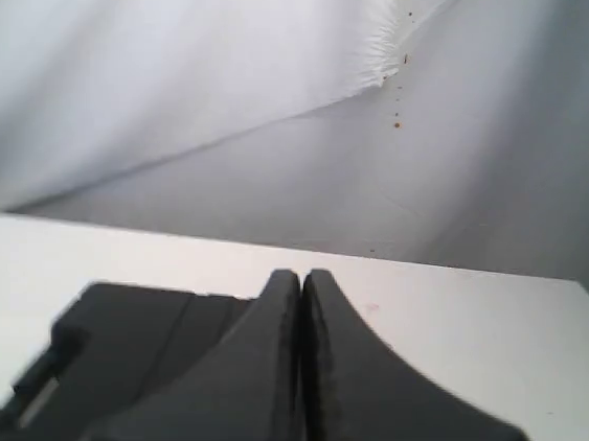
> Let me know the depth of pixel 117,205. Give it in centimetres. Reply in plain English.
Its depth is about 104.2 cm.
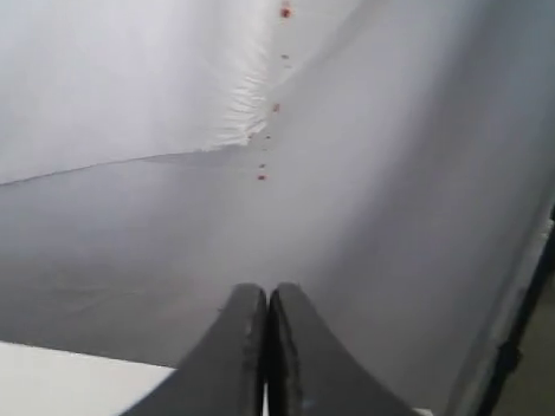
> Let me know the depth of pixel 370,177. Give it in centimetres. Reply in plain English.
Its depth is about 91.7 cm.
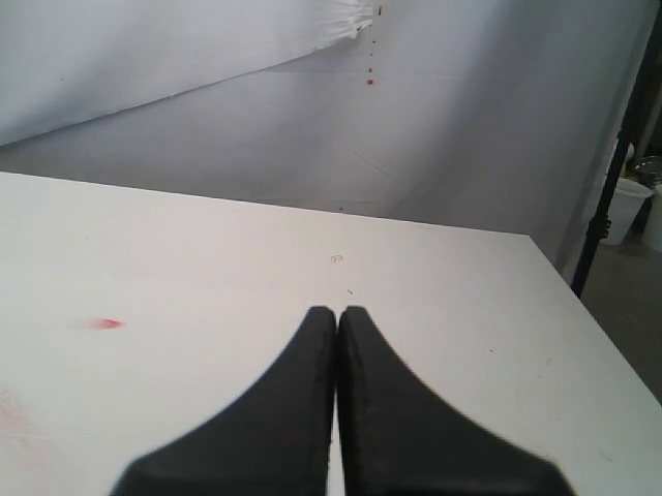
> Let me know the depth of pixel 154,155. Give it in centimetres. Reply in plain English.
Its depth is about 96.8 cm.
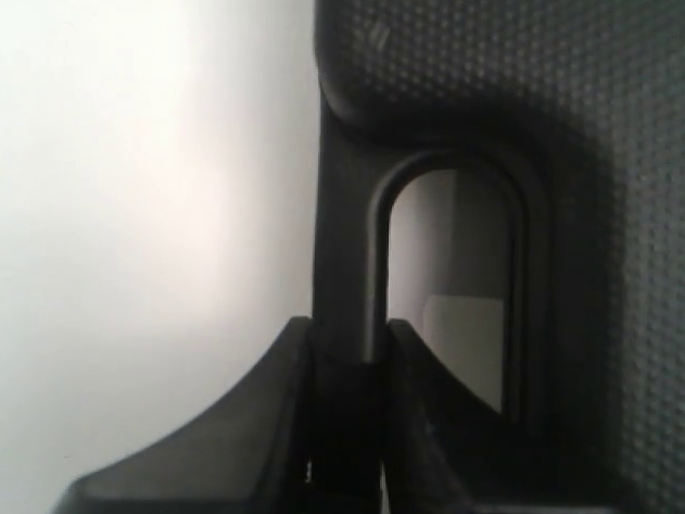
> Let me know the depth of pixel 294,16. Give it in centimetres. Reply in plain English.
Its depth is about 13.8 cm.
